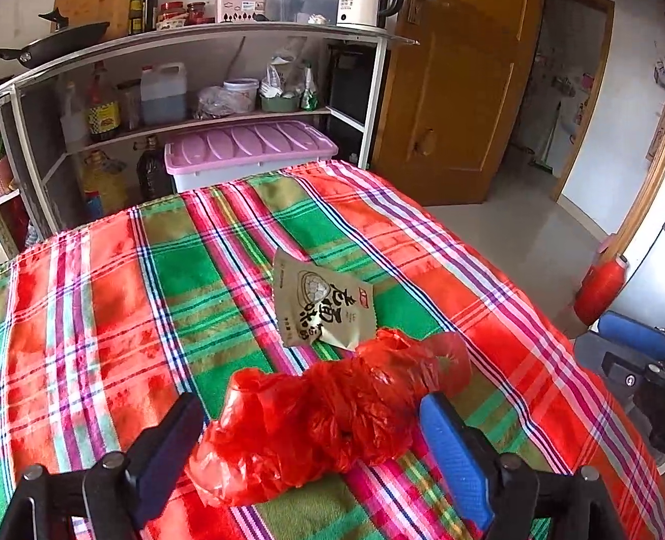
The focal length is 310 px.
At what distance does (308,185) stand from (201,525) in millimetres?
278

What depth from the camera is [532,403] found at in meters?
0.155

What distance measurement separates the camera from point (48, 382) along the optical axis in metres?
0.117

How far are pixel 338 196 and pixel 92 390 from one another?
0.257 metres

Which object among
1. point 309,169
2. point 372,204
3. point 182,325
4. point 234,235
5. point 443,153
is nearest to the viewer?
point 182,325

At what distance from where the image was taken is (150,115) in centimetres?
81.7

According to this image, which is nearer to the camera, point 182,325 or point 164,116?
point 182,325

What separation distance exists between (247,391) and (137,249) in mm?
175

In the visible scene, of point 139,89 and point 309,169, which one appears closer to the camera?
point 309,169

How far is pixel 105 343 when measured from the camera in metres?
0.146

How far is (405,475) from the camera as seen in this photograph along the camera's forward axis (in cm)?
12.1

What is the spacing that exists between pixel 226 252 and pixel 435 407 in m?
0.179

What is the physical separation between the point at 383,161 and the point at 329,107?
11.59 inches

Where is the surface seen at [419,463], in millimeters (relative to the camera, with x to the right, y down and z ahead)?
(44, 91, 126)

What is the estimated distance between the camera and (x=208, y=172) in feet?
2.606

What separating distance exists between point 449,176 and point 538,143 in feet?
7.796

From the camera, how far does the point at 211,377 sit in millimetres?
147

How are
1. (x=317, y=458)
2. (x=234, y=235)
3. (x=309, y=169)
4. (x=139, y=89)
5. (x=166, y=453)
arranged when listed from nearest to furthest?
(x=166, y=453)
(x=317, y=458)
(x=234, y=235)
(x=309, y=169)
(x=139, y=89)

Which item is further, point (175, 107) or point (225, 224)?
point (175, 107)

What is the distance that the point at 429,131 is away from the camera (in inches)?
44.34

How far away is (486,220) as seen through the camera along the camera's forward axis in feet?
4.745

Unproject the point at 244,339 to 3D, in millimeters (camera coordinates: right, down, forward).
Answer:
(-49, 39, 168)

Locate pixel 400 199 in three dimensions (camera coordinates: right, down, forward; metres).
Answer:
(0.071, -0.075, 0.318)
